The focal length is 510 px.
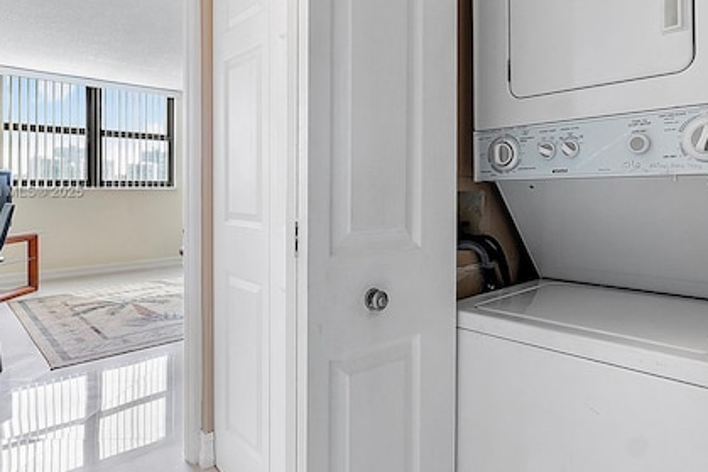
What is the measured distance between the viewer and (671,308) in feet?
4.07

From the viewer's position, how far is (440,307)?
1311 millimetres

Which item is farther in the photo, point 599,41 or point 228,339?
point 228,339

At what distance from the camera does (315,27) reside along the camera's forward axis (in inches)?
41.1

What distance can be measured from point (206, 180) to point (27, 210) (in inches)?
221

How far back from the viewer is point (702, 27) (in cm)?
95

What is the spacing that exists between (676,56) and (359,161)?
72 centimetres

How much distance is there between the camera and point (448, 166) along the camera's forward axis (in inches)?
51.7

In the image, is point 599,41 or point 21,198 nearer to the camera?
point 599,41

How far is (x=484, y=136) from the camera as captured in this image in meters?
1.42

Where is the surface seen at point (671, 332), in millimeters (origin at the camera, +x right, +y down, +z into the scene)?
(678, 205, 1046)

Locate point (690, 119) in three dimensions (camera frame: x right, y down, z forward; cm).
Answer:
(70, -24, 99)

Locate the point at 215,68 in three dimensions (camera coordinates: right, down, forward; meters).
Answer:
(-0.60, -0.73, 2.25)

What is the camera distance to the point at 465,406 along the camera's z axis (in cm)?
134

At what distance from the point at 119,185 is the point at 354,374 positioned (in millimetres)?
7389

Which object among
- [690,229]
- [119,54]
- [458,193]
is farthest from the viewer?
[119,54]

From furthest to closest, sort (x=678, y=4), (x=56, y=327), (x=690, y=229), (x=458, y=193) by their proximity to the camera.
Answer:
(x=56, y=327) > (x=458, y=193) > (x=690, y=229) > (x=678, y=4)

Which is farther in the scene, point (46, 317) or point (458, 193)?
point (46, 317)

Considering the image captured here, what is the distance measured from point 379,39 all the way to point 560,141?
511 mm

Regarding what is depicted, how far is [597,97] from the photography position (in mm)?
1127

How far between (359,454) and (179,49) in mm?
5027

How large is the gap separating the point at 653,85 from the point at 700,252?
0.50m

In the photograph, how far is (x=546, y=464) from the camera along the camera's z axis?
113 centimetres
